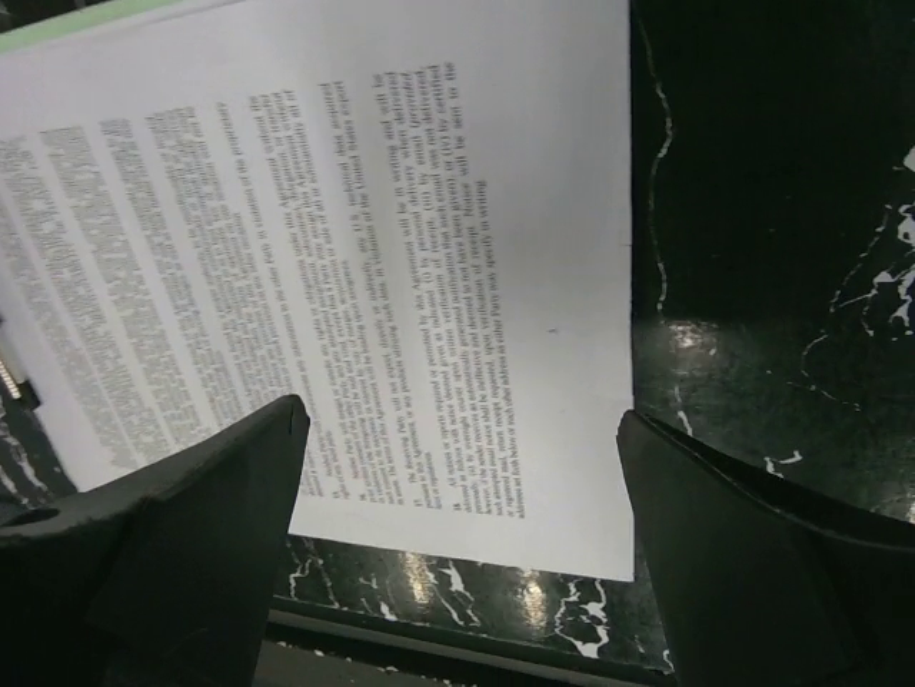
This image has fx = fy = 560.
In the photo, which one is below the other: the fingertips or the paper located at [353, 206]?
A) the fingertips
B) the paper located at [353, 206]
A
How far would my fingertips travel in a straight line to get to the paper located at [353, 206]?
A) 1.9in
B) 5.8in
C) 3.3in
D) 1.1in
C
